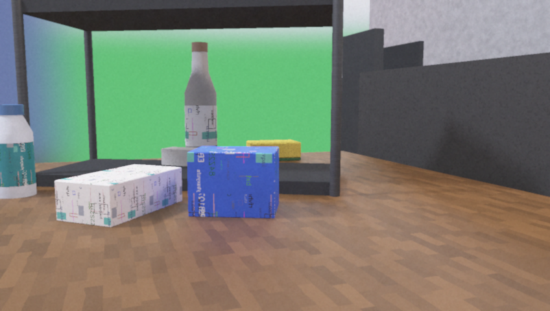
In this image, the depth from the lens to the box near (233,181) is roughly 0.488 meters.
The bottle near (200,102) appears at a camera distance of 0.838 meters.
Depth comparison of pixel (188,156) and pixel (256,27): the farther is pixel (256,27).
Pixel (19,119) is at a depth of 0.590 meters.
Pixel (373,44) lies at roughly 2.419 meters from the camera.
